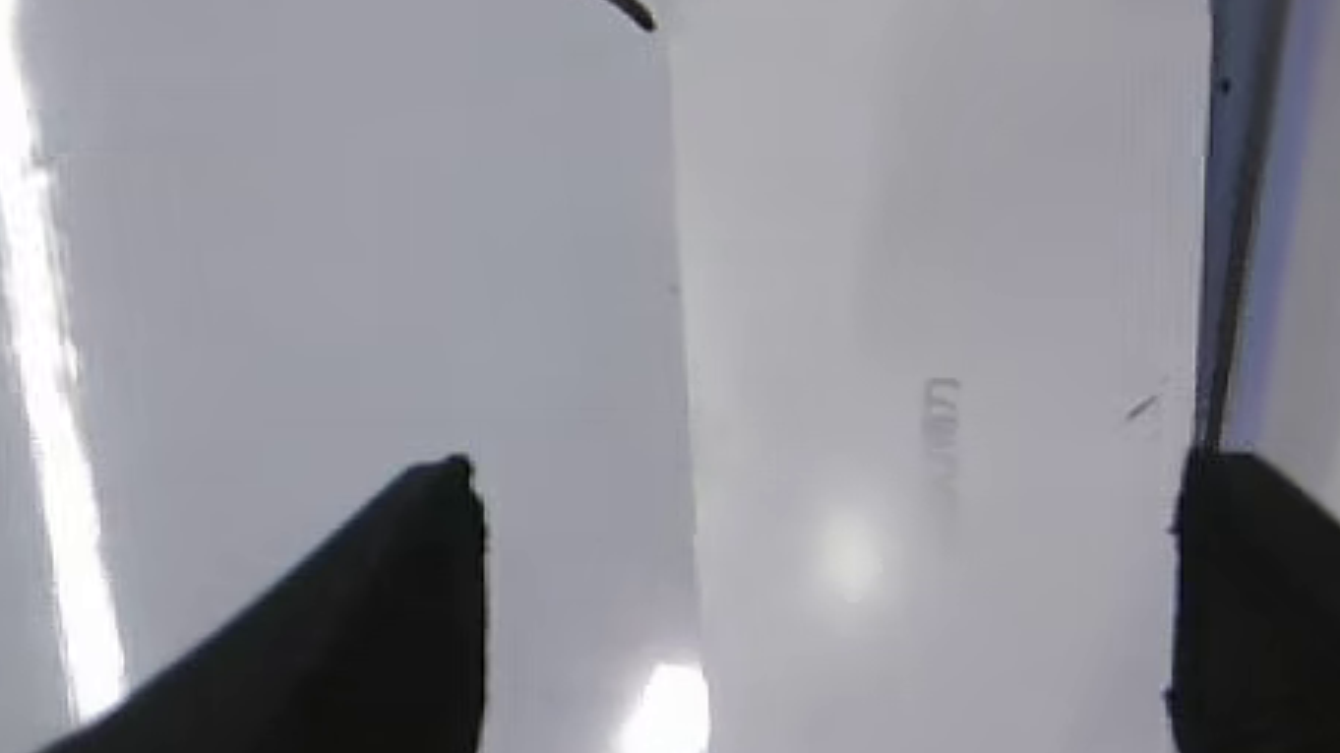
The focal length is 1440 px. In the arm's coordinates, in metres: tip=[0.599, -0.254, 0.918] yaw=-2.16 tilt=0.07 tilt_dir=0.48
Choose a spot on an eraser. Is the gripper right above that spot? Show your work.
Eraser: pixel (934, 364)
Spot straight below the gripper: (844, 266)
Gap right in the picture ≈ 0.012 m
Gap up in the picture ≈ -0.012 m
Picture right, in the arm's axes = (cos(yaw), sin(yaw)) = (cos(-2.16), sin(-2.16)) = (-0.556, -0.831)
Picture up, in the arm's axes = (-sin(yaw), cos(yaw)) = (0.831, -0.556)
Move = gap right · picture right + gap up · picture up = 0.012 · (-0.556, -0.831) + (-0.012) · (0.831, -0.556) = (-0.017, -0.003) m
Goal = tip + move = (0.599, -0.254) + (-0.017, -0.003) = (0.582, -0.257) m
Distance to move = √((-0.017)² + (-0.003)²) = 0.017 m
Lined up (within 0.02 m)? 0.017 < 0.02, so yes
